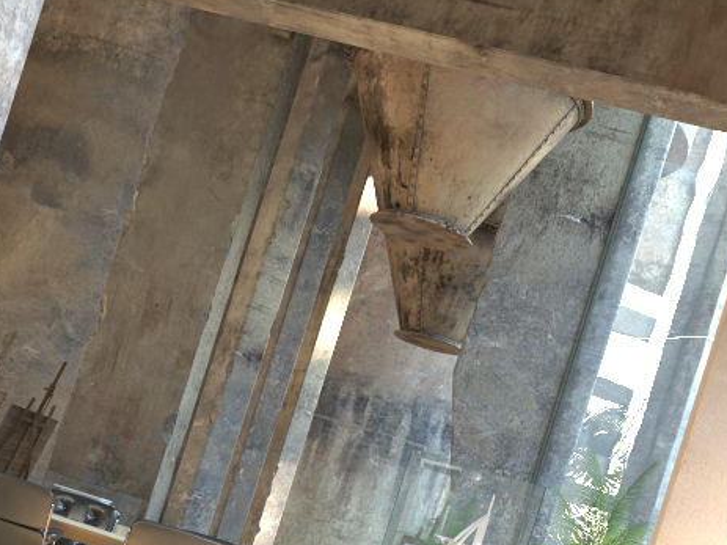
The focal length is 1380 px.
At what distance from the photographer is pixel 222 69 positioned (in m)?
14.0

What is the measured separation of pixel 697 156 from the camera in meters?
48.1

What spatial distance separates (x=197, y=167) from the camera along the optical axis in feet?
45.2

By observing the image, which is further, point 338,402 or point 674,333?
point 674,333

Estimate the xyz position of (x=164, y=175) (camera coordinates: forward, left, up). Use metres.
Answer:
(13.77, 1.96, 0.95)

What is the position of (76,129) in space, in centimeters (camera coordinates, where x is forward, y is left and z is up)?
(2088, 428, 213)

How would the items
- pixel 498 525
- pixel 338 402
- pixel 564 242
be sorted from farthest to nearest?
pixel 498 525
pixel 338 402
pixel 564 242

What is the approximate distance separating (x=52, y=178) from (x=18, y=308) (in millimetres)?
2009

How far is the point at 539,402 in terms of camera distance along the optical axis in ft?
41.0

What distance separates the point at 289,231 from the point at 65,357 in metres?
8.61

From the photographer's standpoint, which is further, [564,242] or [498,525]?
[498,525]

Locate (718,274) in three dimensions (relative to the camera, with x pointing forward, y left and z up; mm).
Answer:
(27278, -6588, -119)

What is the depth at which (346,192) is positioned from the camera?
14789 mm

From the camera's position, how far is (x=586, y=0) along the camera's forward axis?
21.2 ft

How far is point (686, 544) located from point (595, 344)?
725 inches

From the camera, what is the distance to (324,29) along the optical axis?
6.74 metres

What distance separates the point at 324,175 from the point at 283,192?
79.9 inches

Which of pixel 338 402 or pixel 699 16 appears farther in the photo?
pixel 338 402

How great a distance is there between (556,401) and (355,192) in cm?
585

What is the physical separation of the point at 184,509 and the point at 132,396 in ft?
5.36

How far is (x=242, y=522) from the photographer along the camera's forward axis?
14.0m

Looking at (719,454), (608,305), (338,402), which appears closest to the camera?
(719,454)

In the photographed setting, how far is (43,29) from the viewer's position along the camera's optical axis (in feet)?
70.2
